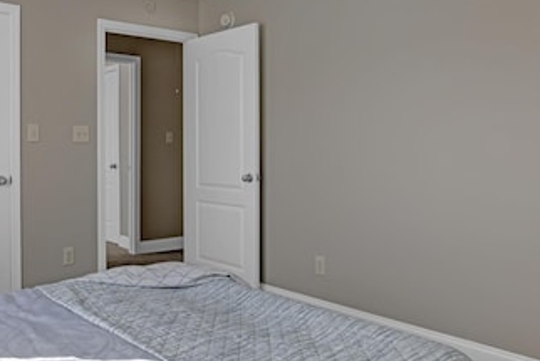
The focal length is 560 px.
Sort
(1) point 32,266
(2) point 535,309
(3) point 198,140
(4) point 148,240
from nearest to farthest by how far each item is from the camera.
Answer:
(2) point 535,309
(1) point 32,266
(3) point 198,140
(4) point 148,240

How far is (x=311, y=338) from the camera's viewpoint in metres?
1.66

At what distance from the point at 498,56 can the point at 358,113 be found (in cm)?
89

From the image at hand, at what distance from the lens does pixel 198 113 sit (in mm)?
4532

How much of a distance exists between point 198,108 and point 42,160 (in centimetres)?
134

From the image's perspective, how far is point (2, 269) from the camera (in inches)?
142

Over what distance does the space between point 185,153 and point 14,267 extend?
1.67m

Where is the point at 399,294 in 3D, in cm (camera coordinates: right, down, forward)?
(75, 67, 347)

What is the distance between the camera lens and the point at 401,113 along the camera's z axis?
3423mm

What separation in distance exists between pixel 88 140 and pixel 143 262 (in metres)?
1.93

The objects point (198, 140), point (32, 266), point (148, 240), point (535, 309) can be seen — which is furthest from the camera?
point (148, 240)

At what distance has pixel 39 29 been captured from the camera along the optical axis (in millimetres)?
3727

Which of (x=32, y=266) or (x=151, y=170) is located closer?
(x=32, y=266)

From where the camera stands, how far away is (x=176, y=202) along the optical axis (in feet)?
20.9

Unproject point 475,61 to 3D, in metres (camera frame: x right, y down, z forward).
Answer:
(1.06, -0.63, 3.11)

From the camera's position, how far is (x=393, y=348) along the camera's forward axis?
1567 mm

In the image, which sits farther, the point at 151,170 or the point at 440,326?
the point at 151,170

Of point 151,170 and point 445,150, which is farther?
point 151,170

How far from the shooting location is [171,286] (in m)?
2.14

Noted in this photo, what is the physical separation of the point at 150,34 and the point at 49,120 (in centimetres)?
112

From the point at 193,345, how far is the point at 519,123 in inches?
84.1

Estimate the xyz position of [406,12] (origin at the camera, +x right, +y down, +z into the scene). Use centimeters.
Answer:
(78, -98, 337)

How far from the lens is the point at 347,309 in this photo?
12.3 ft
